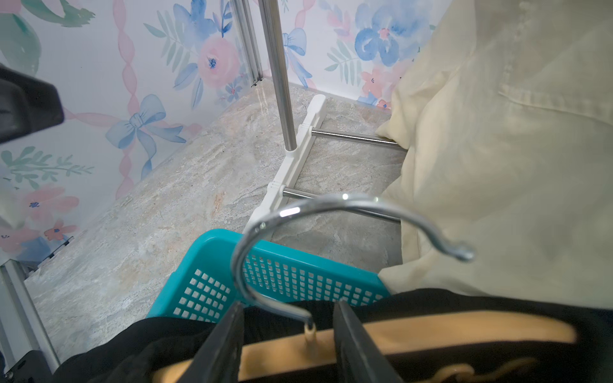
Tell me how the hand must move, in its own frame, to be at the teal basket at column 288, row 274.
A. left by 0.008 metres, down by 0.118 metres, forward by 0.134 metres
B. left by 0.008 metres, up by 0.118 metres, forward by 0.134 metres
A
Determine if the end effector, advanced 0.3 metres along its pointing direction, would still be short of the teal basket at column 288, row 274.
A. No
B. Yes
A
